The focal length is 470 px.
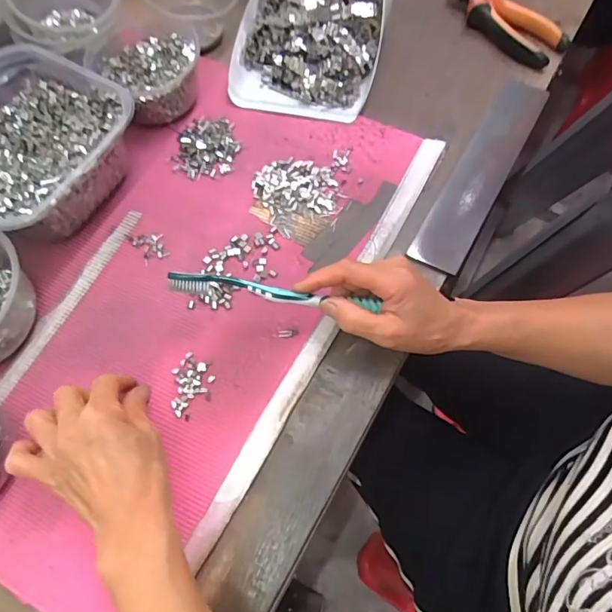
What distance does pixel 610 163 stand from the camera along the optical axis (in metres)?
0.86

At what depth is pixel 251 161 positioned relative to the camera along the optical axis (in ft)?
1.62

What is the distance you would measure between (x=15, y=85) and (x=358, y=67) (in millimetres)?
348

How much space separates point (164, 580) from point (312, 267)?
0.27 metres

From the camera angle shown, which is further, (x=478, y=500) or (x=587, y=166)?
(x=587, y=166)

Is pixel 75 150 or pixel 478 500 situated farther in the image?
pixel 478 500

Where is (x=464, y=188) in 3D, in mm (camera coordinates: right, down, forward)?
(156, -114, 476)

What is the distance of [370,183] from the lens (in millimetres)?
472

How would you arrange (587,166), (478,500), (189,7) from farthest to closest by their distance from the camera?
(587,166), (189,7), (478,500)

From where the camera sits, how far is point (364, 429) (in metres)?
0.39

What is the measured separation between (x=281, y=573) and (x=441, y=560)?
0.26m

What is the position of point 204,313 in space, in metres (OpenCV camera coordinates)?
(-0.091, 0.008, 0.424)

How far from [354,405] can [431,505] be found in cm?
25.3

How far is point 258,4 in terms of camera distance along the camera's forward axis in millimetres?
539

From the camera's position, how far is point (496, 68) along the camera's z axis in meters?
0.54

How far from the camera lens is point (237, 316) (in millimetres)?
422

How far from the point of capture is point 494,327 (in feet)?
1.25

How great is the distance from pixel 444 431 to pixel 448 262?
0.870ft

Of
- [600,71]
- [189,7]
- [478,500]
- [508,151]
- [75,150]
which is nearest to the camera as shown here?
[75,150]

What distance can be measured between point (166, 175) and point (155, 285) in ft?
0.42

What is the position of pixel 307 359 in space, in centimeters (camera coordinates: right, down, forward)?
(0.1, 4.6, 40.4)

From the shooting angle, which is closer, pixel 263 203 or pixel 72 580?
pixel 72 580

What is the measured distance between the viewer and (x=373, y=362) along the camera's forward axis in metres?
0.41
